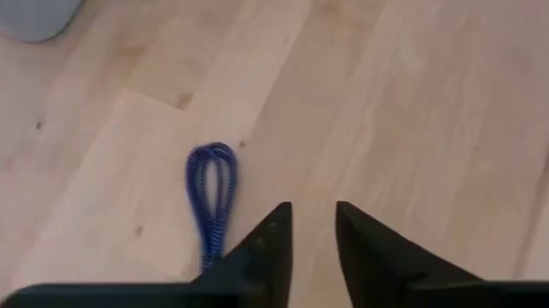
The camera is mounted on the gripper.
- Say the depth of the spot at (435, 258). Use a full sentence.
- The range from the camera to the spot at (435, 258) is 6 cm.
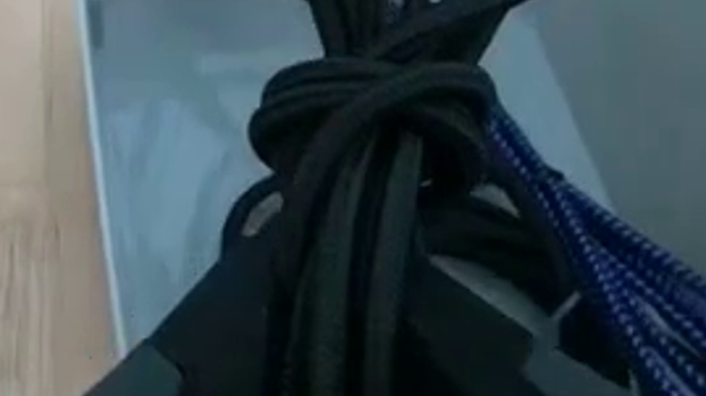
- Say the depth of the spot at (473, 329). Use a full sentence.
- The range from the camera to the spot at (473, 329) is 8 cm.
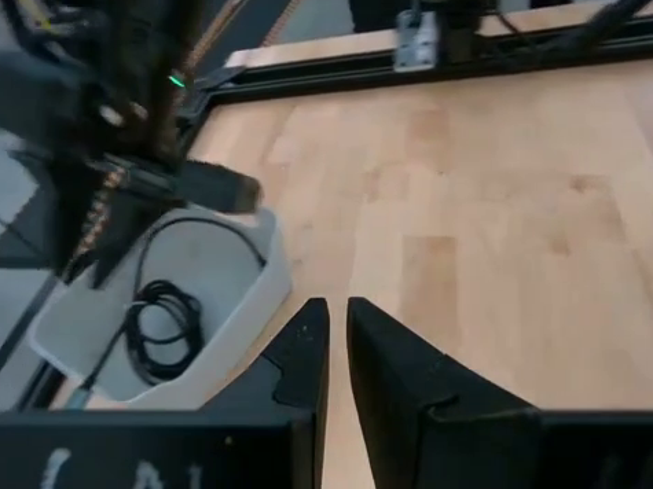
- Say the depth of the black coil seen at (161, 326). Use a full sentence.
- The range from the camera to the black coil seen at (161, 326) is 41 cm.
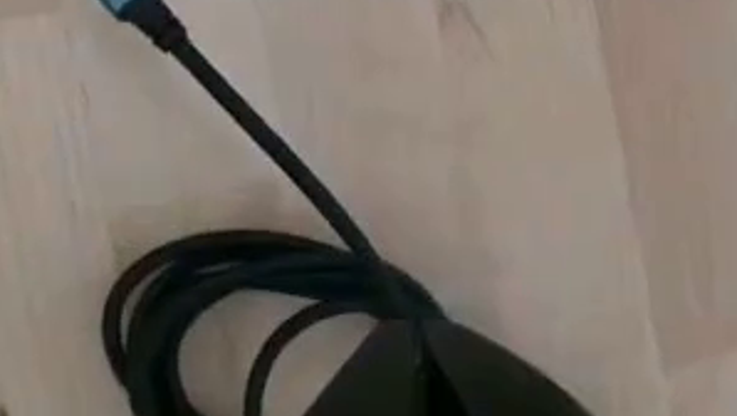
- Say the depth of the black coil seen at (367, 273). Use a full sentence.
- The range from the camera to the black coil seen at (367, 273) is 20 cm.
